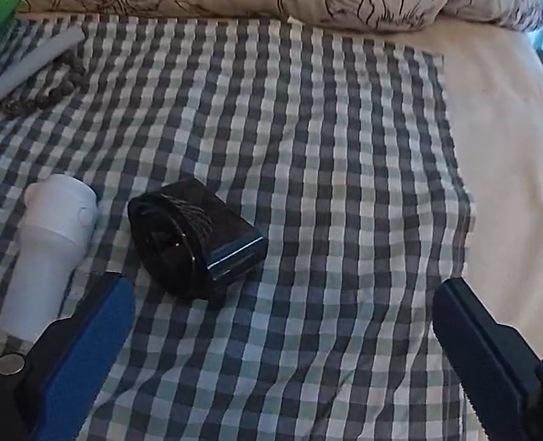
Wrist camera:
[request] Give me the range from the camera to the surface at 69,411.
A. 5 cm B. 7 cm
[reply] B. 7 cm
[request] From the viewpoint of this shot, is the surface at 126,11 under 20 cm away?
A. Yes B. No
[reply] B. No
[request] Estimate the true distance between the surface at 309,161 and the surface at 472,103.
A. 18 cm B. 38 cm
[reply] A. 18 cm
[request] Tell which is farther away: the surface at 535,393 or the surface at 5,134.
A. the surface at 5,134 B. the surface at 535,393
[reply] A. the surface at 5,134
